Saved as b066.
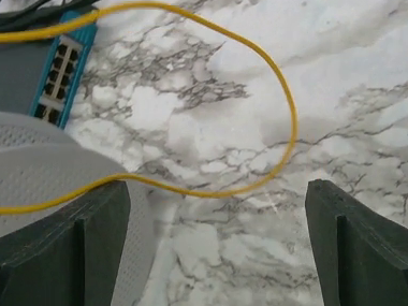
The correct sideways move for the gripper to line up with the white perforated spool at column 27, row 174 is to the left.
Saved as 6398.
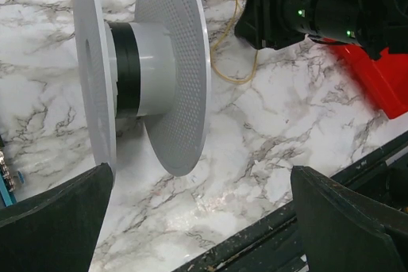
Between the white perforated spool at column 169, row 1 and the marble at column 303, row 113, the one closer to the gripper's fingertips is the white perforated spool.
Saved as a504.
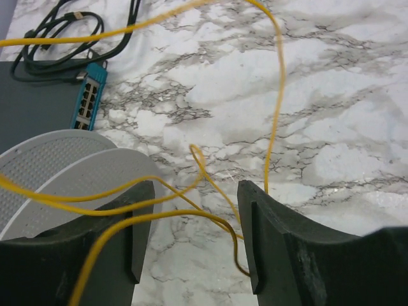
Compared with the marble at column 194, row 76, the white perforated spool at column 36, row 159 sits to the left in the photo.
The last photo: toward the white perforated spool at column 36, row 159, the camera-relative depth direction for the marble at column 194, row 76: closer
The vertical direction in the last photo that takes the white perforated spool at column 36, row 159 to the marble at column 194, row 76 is up.
